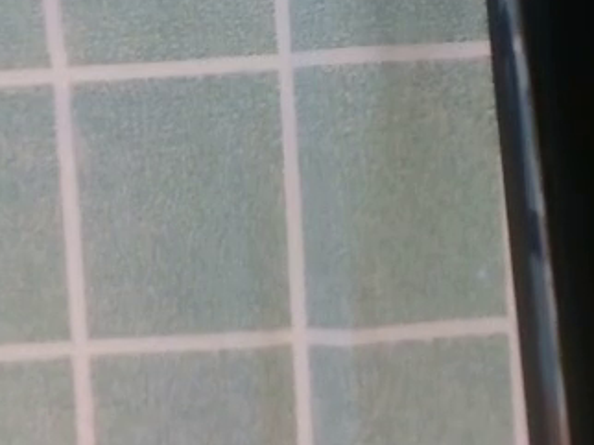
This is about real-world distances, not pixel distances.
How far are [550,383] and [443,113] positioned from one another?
0.057 metres

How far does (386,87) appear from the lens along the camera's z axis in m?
0.222

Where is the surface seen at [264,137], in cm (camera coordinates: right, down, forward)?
(-0.6, -1.7, 22.5)

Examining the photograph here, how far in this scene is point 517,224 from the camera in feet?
0.697

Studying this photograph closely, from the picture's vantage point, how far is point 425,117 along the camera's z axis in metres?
0.221

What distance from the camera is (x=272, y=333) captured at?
224 mm

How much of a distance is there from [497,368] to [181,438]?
64mm

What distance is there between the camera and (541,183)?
207mm

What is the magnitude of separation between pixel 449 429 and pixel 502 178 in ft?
0.166

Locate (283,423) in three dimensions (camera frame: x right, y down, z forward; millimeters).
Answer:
(-3, 40, 223)

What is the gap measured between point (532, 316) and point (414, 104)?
0.048 meters

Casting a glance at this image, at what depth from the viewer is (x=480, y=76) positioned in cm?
21.8

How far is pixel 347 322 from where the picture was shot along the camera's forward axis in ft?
0.729

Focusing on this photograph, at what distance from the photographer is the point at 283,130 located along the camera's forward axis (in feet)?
0.737

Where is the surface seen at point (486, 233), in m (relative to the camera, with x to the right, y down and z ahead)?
(0.037, 0.002, 0.217)

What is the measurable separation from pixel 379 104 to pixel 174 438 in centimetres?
7.8

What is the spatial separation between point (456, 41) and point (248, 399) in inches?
3.24

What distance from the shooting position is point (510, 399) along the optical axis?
0.707ft
